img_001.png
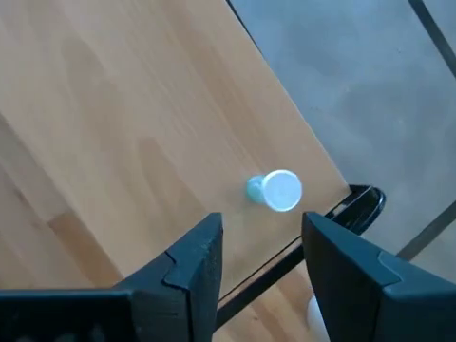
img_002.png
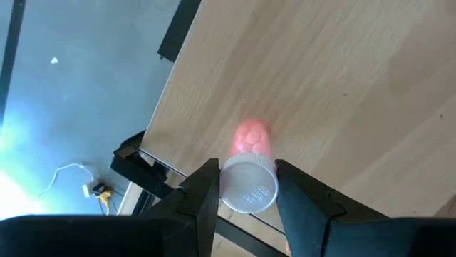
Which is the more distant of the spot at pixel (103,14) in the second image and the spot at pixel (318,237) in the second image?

the spot at pixel (103,14) in the second image

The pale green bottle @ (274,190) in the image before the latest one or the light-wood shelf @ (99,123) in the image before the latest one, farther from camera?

the light-wood shelf

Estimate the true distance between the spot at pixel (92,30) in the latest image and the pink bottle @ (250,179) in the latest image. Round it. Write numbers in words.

fifty-four inches

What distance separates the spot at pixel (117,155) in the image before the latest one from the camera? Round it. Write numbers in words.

nine inches

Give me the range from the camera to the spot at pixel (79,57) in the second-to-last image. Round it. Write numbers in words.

nine inches

